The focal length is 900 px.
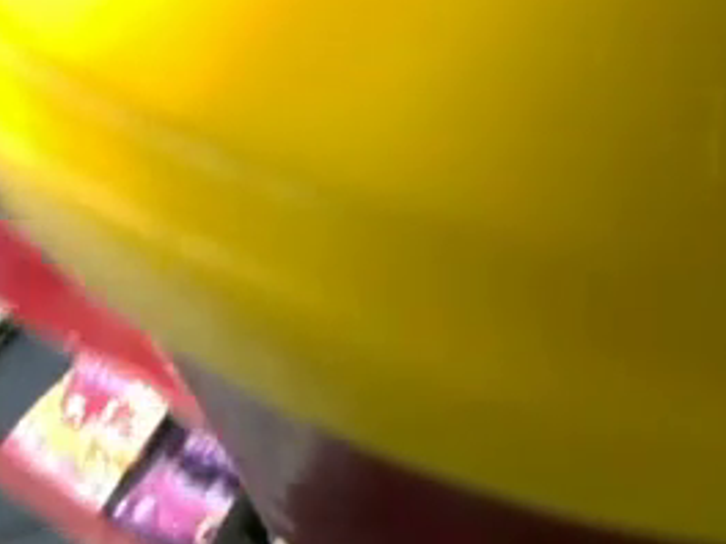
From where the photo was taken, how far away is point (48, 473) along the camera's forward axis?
30.70 inches

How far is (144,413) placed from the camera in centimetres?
78.5

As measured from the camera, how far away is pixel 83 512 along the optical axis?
2.503ft

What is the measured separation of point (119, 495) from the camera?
2.488 ft

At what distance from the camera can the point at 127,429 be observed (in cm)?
77.8

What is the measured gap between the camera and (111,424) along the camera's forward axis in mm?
782

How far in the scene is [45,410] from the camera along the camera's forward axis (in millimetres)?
806

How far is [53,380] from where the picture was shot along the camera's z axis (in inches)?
33.13
